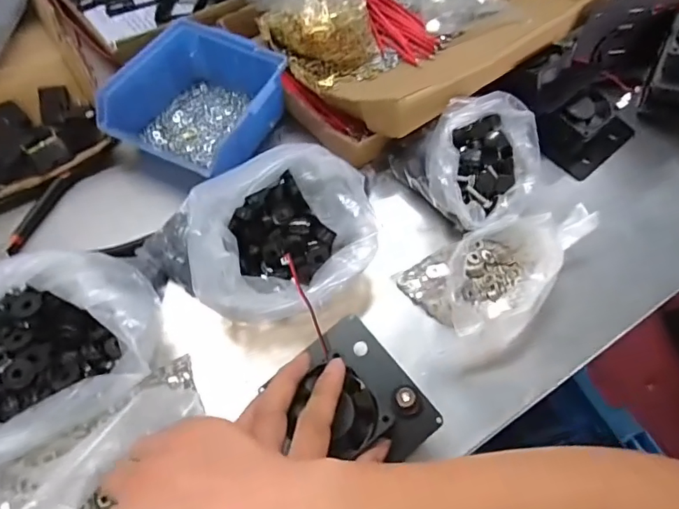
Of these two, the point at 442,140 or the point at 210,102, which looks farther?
the point at 210,102

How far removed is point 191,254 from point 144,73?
207 mm

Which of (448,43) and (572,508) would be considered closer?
(572,508)

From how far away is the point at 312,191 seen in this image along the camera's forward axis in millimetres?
395

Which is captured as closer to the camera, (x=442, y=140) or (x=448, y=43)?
(x=442, y=140)

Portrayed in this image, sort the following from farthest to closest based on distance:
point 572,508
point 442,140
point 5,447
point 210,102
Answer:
1. point 210,102
2. point 442,140
3. point 5,447
4. point 572,508

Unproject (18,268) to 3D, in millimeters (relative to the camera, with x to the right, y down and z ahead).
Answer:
(-205, 9, 310)

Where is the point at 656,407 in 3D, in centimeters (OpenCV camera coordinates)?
(53.3, 25.7, 81.7)

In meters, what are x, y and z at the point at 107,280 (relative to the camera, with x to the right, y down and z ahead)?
(-0.162, 0.018, 0.338)

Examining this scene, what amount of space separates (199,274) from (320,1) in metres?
0.306

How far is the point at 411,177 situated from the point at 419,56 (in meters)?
0.161

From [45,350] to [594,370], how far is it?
867mm

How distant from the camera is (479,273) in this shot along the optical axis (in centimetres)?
40.6

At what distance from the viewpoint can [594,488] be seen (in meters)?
0.243

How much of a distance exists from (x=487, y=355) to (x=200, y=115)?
1.149 feet

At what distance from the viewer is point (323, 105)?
1.554ft

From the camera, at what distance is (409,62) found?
512 millimetres

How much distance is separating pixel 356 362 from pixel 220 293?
0.107m

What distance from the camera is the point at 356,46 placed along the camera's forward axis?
50.0 centimetres

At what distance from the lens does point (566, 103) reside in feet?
1.533

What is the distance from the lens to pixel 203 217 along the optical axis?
340mm

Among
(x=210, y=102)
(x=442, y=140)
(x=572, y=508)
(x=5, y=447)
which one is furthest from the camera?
(x=210, y=102)

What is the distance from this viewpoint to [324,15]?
476mm
